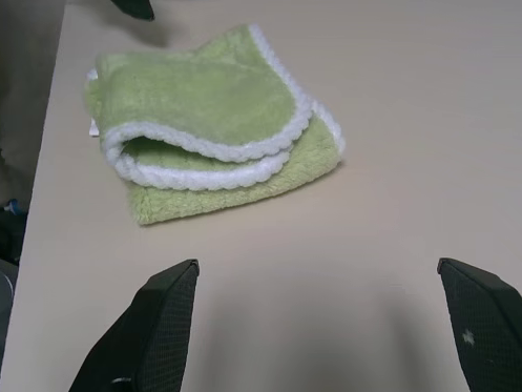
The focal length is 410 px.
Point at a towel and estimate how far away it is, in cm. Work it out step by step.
Pixel: (208, 128)
Opposite edges: (101, 144), (314, 100)
Span in pixels = √((314 − 101)² + (144 − 100)²) = 217 px
True span ≈ 12.3 cm
Distance from the camera = focal length × true span / span in pixels = 410 × 12.3 / 217 = 23.2 cm
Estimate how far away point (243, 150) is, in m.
0.220
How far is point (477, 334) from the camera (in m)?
0.101
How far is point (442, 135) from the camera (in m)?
0.278
